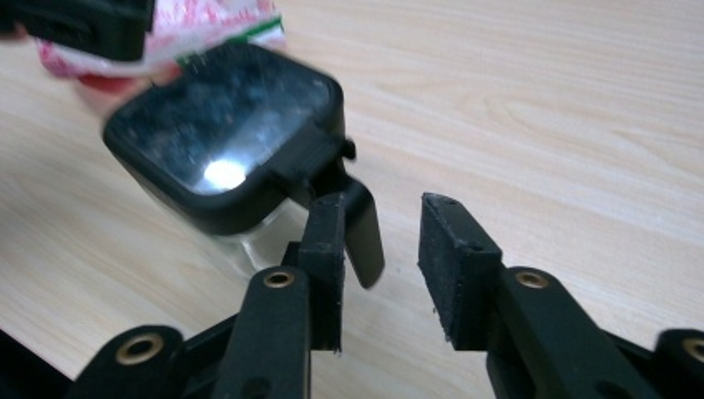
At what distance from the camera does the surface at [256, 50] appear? That's 0.149 m.
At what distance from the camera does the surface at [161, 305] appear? That's 0.182 m.
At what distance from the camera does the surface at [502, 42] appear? That's 0.290 m.
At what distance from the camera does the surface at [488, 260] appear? That's 0.074 m.
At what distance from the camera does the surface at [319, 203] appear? That's 0.093 m.
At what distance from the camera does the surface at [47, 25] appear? That's 0.145 m.
